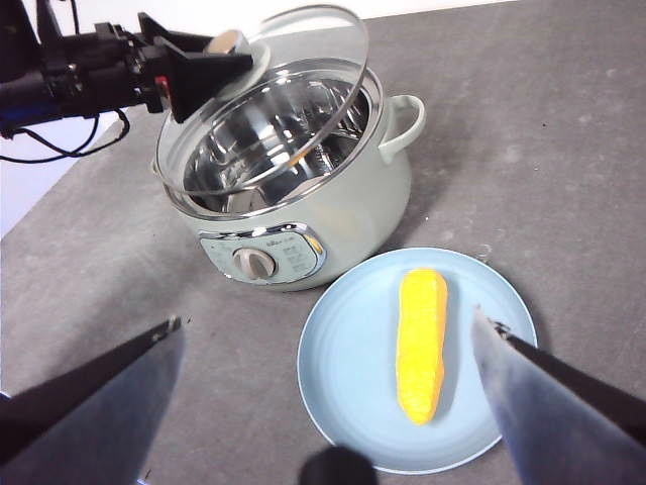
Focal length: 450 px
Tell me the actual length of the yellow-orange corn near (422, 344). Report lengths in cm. 12.9 cm or so.
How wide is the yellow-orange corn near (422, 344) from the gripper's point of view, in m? About 0.036 m, judging by the image.
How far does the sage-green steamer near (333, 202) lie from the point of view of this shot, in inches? About 15.4 in.
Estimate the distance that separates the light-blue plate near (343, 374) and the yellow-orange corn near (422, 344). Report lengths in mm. 84 mm or so.
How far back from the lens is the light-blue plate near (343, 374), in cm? Its depth is about 40.5 cm.
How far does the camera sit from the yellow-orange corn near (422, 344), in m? The camera is 0.362 m from the yellow-orange corn near (422, 344).
